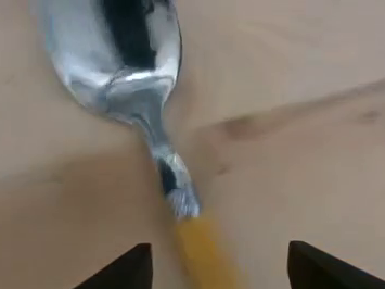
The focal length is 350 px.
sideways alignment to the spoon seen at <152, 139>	2.3cm left
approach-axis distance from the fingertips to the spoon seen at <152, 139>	2.5cm
